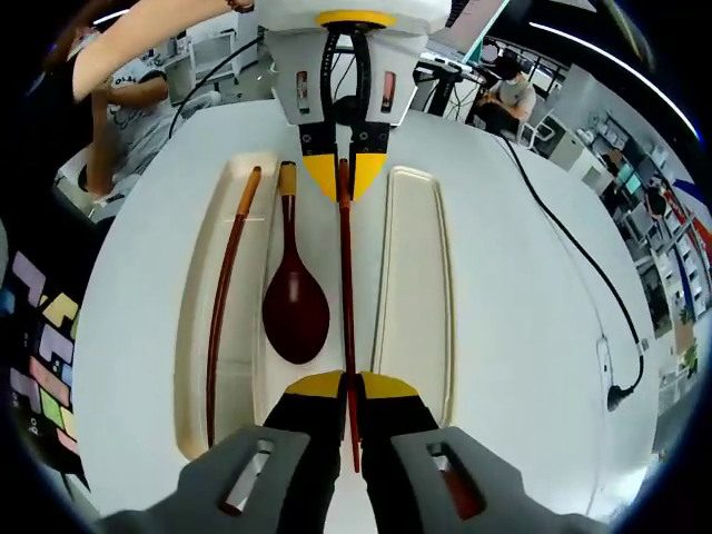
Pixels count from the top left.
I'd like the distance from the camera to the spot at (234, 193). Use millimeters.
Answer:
The spot at (234, 193) sits about 189 millimeters away.
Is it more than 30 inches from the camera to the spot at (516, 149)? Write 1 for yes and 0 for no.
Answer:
0
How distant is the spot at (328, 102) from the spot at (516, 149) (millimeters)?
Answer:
477 millimeters
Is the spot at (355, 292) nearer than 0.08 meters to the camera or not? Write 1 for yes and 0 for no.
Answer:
0
